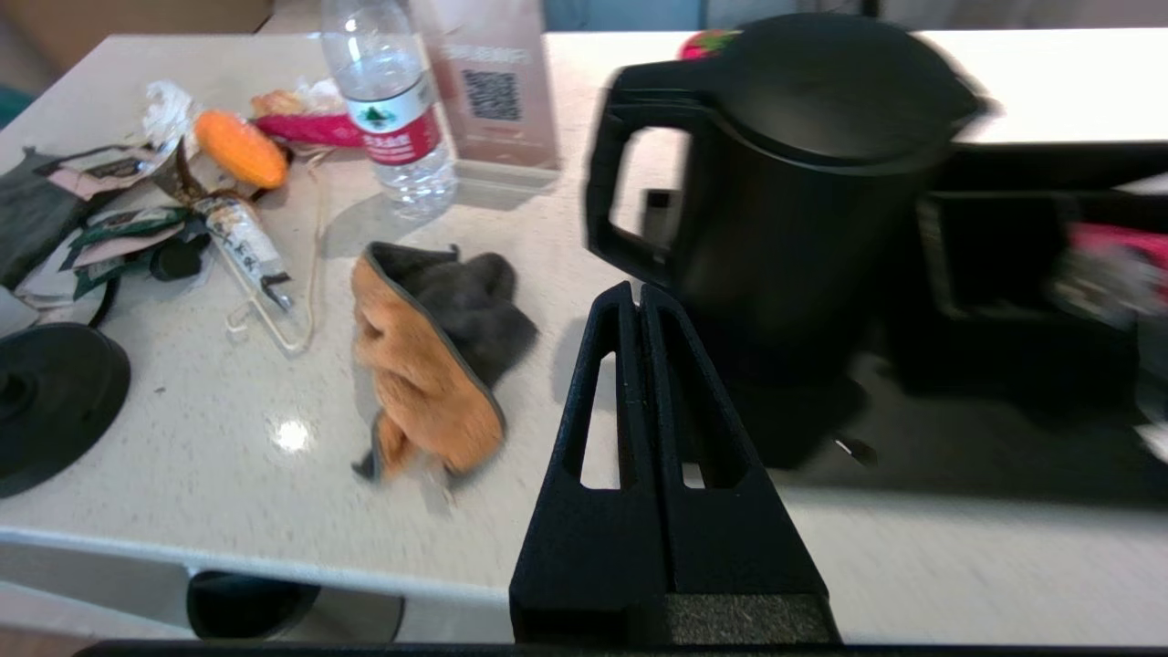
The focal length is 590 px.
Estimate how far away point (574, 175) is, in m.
0.533
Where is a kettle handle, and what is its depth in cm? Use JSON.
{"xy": [654, 99], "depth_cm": 28.4}
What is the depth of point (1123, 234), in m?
0.349
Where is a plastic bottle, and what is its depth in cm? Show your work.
Pixel: (367, 35)
Edges: (352, 119), (433, 87)
Apparent span = sqrt((433 - 352)**2 + (119 - 87)**2) = 87 px
Physical span ~ 6.4 cm
Depth = focal length * physical span / apparent span = 590 * 6.4 / 87 = 43.4 cm
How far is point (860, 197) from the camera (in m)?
0.258
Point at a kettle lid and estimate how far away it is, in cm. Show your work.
Pixel: (833, 89)
Edges: (706, 89), (970, 89)
Apparent span = 970 - 706 = 264 px
Physical span ~ 11.7 cm
Depth = focal length * physical span / apparent span = 590 * 11.7 / 264 = 26.1 cm
